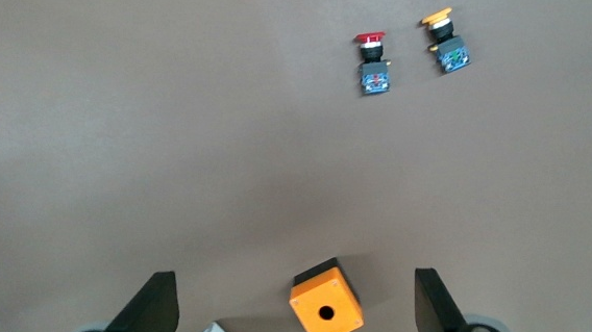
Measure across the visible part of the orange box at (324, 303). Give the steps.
Physical span ~ 8.0 cm
Edge pixels: (298, 317), (351, 289)
Span in pixels = sqrt((351 - 298)**2 + (317 - 289)**2) = 60 px
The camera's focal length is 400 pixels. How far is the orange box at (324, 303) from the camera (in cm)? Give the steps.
Depth = focal length * physical span / span in pixels = 400 * 8.0 / 60 = 53.3 cm
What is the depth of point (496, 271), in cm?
58.4
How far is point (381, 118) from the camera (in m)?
0.55
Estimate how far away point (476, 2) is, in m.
0.53
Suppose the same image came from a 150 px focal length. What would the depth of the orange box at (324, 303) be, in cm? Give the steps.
Depth = focal length * physical span / span in pixels = 150 * 8.0 / 60 = 20.0 cm
